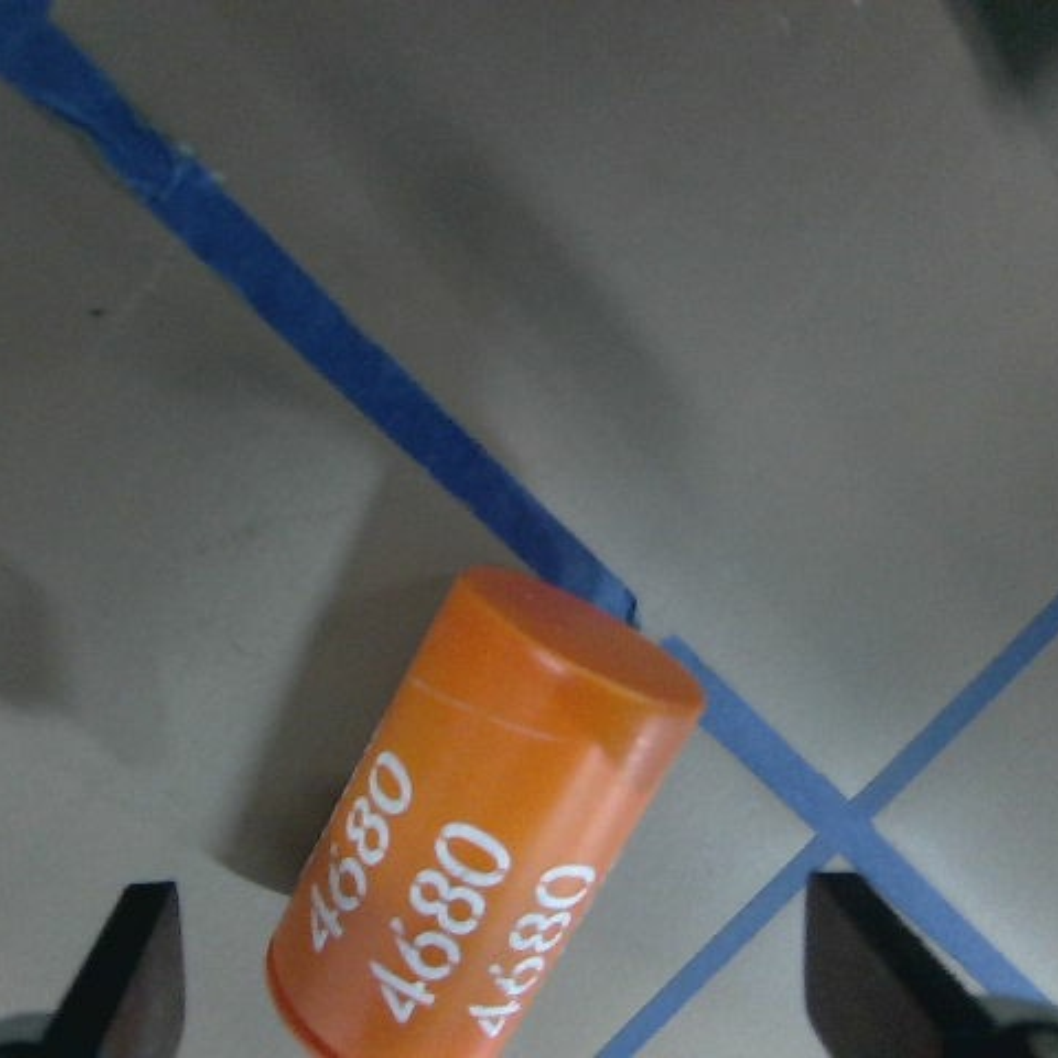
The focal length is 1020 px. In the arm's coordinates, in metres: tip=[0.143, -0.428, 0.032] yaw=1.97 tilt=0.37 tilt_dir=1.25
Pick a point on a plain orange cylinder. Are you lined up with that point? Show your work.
Plain orange cylinder: pixel (538, 721)
Spot straight below the gripper: (479, 890)
Gap right in the picture ≈ 0.010 m
Gap up in the picture ≈ 0.027 m
Picture right, in the arm's axes = (cos(yaw), sin(yaw)) = (cos(1.97), sin(1.97)) = (-0.389, 0.921)
Picture up, in the arm's axes = (-sin(yaw), cos(yaw)) = (-0.921, -0.389)
Move = gap right × picture right + gap up × picture up = 0.010 × (-0.389, 0.921) + 0.027 × (-0.921, -0.389) = (-0.029, -0.001) m
New position = tip + move = (0.143, -0.428) + (-0.029, -0.001) = (0.114, -0.429) m
Distance to move = √((-0.029)² + (-0.001)²) = 0.029 m
Lined up (within 0.02 m)? 0.029 ≥ 0.02, so no
